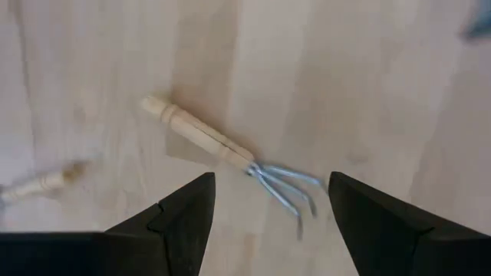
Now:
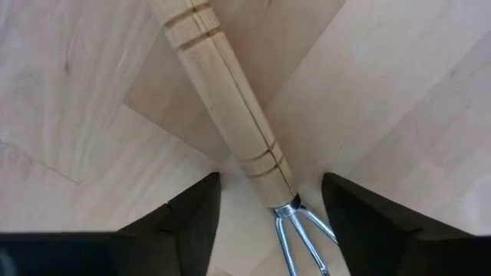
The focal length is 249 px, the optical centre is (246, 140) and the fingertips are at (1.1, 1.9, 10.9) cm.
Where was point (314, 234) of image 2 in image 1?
[287, 179]
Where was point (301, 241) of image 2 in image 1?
[282, 187]
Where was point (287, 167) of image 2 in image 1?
[243, 152]
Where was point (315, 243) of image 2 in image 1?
[291, 185]
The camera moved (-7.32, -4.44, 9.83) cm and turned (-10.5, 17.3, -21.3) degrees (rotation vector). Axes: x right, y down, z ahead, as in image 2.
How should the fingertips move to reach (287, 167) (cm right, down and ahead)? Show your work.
Same point in image 1: (243, 152)
Lens distortion: small
With the camera's turn undone = (243, 152) rotated by (10.5, -17.3, 21.3) degrees = (171, 90)
Disparity in x = 171 - 287 = -116 px
Pixels from centre = 171 - 246 = -75 px
Depth = (focal length × move right - pixels from centre × move ahead) / disparity = (249 × (-7.32) - (-75) × 9.83) / (-116) = (-1822.68 - (-737.25)) / (-116) = -1085.43 / (-116) = 9.4 cm
Right of the camera = (x - centre x) × depth / focal length = (287 - 246) × 9.4 / 249 = 1.5 cm
Down from the camera = (y - centre y) × depth / focal length = (167 - 140) × 9.4 / 249 = 1.0 cm
From the fingertips = (right, down, depth) - fingertips = (1.5, 1.0, 9.4) - (1.1, 1.9, 10.9) = (0.4, -0.9, -1.5) cm
Between the fingers? maybe
